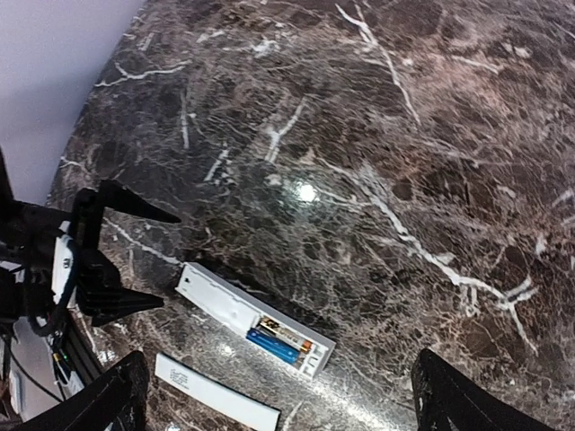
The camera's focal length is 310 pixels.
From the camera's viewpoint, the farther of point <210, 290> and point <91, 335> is point <91, 335>.
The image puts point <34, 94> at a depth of 43.7 centimeters.
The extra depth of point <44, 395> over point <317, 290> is 19.8 centimeters.
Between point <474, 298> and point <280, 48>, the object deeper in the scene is point <280, 48>.
